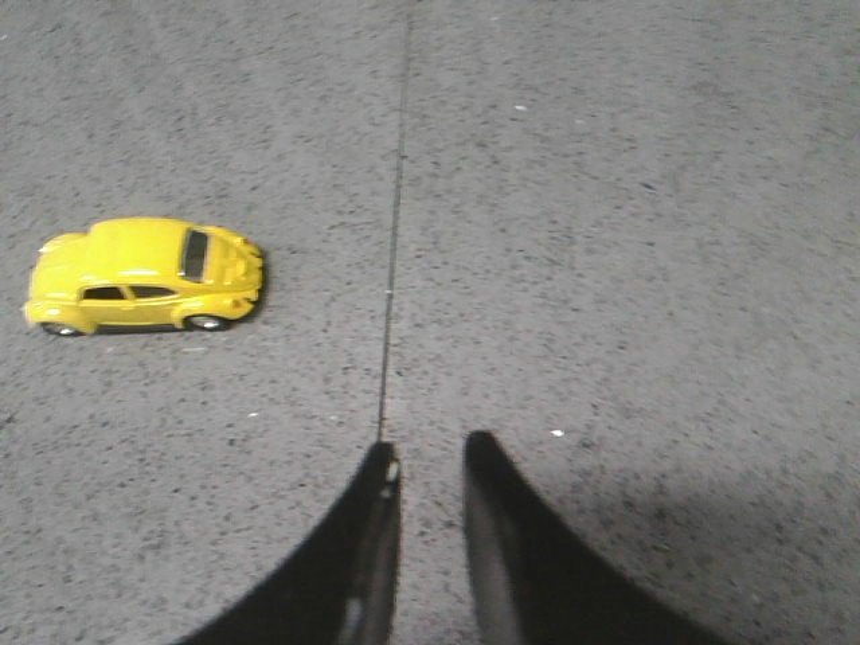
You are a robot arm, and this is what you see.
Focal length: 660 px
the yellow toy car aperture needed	49 millimetres
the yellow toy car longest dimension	101 millimetres
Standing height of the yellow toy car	36 millimetres
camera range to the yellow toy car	283 millimetres
